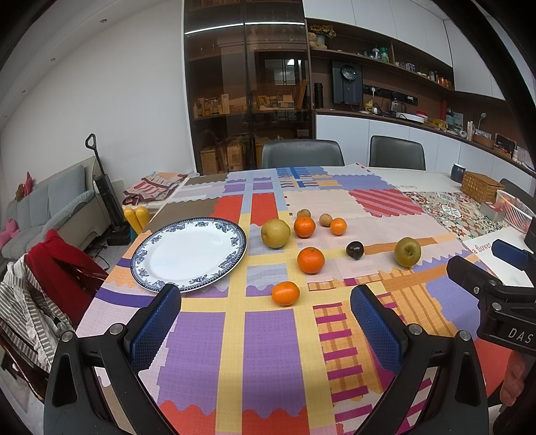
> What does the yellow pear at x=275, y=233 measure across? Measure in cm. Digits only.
5.0
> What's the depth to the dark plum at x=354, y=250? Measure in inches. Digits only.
11.9
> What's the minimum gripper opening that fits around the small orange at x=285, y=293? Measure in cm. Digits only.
3.5
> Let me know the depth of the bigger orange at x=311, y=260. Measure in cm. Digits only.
28.0
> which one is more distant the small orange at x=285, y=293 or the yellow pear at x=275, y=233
yellow pear
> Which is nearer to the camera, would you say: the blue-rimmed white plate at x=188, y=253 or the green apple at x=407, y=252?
green apple
